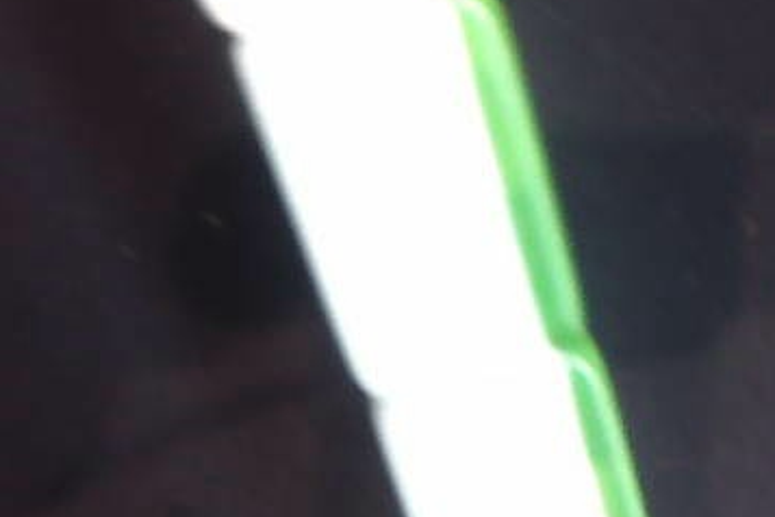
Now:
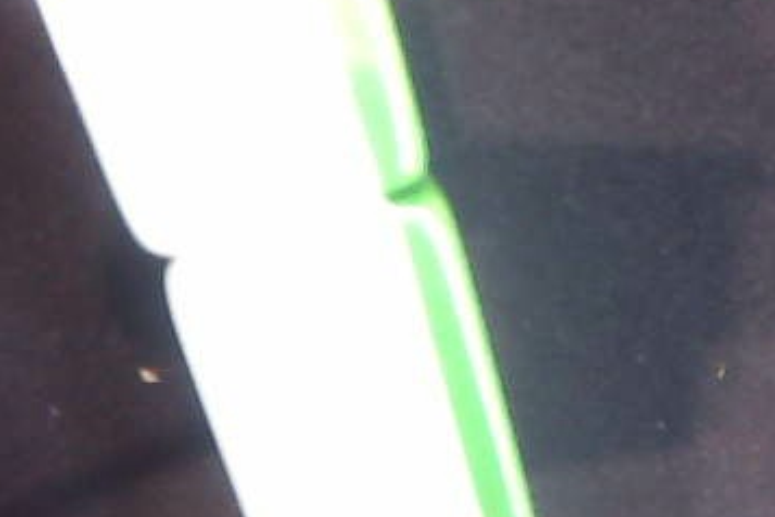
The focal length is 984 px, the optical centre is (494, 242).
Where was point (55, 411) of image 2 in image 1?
[132, 260]
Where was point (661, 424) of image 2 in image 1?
[693, 282]
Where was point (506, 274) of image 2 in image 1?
[547, 135]
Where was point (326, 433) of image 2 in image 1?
[394, 215]
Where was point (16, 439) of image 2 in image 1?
[97, 287]
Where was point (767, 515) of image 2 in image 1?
out of view
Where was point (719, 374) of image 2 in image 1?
[749, 234]
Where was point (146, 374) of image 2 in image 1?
[214, 227]
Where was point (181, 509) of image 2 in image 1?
[248, 356]
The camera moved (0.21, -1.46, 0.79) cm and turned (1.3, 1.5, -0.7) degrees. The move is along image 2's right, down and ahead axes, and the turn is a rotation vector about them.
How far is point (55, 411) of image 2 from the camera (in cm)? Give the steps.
Same point in image 1: (132, 260)
Lens distortion: small
Without the rotation = (132, 260) rotated by (-1.3, -1.5, 0.7) degrees = (102, 278)
Parallax in y = 278 - 411 = -133 px
Pixels from centre = 278 - 242 = 36 px
Depth = (focal length * move down - pixels from centre * move ahead) / parallax = (984 * (-1.46) - 36 * 0.79) / (-133) = (-1436.64 - 28.44) / (-133) = -1465.08 / (-133) = 11.0 cm
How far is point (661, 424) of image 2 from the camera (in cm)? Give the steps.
Same point in image 1: (693, 282)
Lens distortion: small
Without the rotation = (693, 282) rotated by (-1.3, -1.5, 0.7) degrees = (666, 306)
Parallax in y = 306 - 424 = -118 px
Pixels from centre = 306 - 242 = 64 px
Depth = (focal length * move down - pixels from centre * move ahead) / parallax = (984 * (-1.46) - 64 * 0.79) / (-118) = (-1436.64 - 50.56) / (-118) = -1487.2 / (-118) = 12.6 cm
